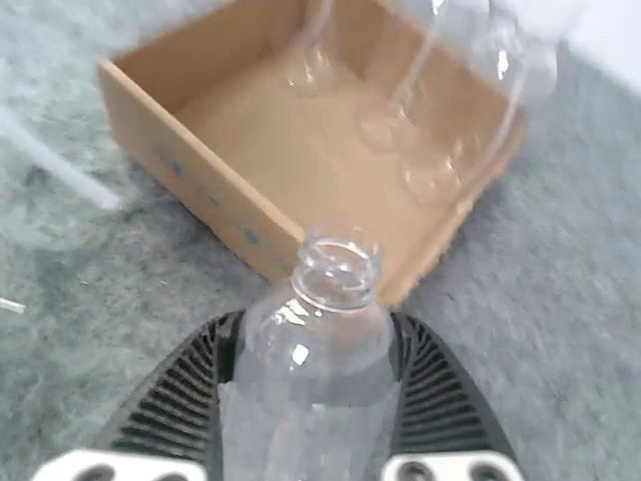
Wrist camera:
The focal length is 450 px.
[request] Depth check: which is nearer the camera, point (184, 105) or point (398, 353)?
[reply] point (398, 353)
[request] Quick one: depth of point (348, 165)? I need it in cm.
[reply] 27.2
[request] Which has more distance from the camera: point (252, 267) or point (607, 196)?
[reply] point (607, 196)
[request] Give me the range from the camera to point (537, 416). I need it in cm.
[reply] 22.8
